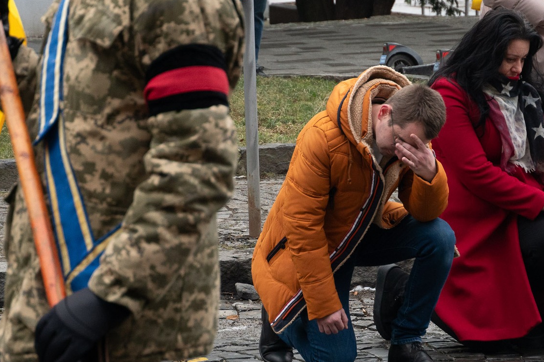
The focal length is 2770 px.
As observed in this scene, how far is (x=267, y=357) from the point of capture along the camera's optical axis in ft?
36.4

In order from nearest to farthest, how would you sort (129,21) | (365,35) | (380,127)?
(129,21), (380,127), (365,35)

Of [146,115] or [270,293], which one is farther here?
[270,293]

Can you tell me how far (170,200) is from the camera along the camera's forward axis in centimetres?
487

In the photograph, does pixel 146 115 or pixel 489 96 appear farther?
pixel 489 96

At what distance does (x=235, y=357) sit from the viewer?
1140cm

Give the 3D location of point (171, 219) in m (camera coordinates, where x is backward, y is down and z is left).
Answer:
(-4.89, 0.07, 0.18)

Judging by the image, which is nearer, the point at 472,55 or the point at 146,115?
the point at 146,115

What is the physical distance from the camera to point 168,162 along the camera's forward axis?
4.89 meters

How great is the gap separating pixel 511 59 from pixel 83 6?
253 inches

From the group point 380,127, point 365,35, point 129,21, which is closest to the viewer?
point 129,21

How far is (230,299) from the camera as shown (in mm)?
13662

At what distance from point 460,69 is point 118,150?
21.3 feet

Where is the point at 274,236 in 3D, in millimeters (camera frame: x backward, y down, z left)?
(-10838, 217, -10)

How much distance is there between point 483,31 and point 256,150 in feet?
11.8

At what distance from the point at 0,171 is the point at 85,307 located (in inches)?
502

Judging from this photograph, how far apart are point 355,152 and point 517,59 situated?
1454 millimetres

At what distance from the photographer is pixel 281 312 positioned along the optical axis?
10.6 m

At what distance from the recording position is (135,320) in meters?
5.18

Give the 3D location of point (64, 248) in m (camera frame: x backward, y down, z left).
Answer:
(-5.27, 0.13, 0.39)

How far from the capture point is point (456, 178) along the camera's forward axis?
11.6 m

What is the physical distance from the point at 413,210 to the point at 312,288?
70 cm

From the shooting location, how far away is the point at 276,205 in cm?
1081
